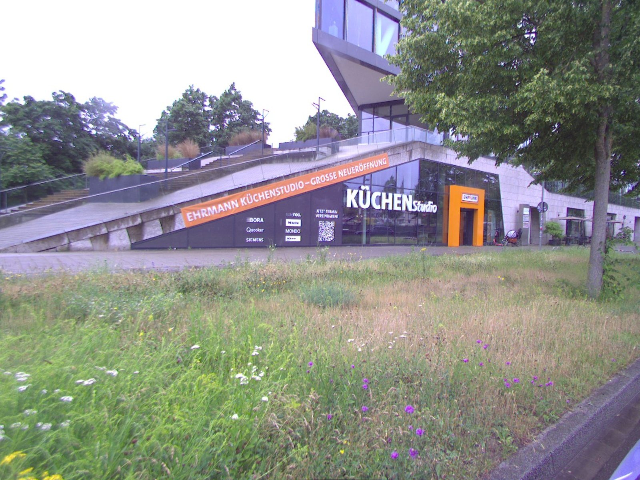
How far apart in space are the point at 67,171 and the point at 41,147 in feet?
8.71

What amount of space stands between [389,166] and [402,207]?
8.30ft

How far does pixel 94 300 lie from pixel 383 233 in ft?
100

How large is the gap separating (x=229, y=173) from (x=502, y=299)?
18372 millimetres

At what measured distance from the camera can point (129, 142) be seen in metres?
44.1

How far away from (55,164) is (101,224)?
2685 cm

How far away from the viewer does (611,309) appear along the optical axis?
6182 mm

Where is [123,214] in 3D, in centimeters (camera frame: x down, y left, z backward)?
(-92, 743, -1548)

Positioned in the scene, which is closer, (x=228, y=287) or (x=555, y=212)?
(x=228, y=287)

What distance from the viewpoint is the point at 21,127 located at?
34441 millimetres

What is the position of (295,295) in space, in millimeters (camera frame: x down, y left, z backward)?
(841, 376, -6322)

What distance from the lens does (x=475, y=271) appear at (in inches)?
406

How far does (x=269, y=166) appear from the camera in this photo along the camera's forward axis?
23023mm

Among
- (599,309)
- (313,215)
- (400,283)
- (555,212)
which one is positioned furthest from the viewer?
(555,212)

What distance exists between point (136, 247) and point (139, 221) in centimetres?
100

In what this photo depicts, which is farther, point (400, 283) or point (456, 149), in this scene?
point (456, 149)

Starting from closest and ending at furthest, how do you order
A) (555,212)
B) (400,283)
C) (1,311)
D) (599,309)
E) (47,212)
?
(1,311)
(599,309)
(400,283)
(47,212)
(555,212)

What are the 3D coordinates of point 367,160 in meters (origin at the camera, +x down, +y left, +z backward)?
(-4.25, -2.66, -21.86)

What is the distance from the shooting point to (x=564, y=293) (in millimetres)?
7367

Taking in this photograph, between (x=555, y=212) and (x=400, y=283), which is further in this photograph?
(x=555, y=212)

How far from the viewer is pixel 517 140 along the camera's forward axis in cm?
1021

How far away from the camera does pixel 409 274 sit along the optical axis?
352 inches

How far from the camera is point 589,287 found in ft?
24.0
